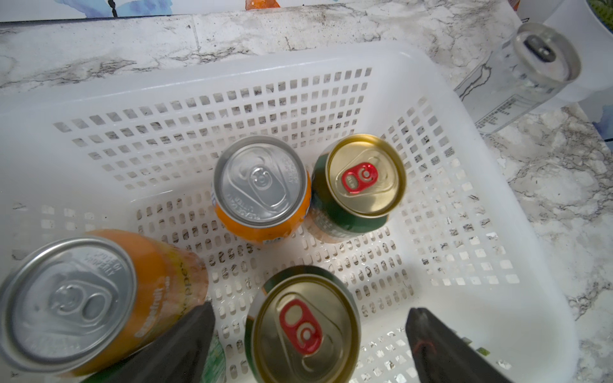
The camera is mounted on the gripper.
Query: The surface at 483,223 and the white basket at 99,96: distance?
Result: approx. 29.0 cm
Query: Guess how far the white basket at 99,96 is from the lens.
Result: approx. 14.3 cm
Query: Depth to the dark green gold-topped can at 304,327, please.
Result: approx. 10.8 cm
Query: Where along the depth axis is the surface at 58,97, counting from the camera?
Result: approx. 13.8 cm
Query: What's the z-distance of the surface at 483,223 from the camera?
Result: approx. 16.9 cm
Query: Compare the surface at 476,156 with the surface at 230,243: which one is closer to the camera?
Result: the surface at 476,156
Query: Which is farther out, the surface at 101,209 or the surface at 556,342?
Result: the surface at 101,209
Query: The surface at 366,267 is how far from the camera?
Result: approx. 23.7 cm
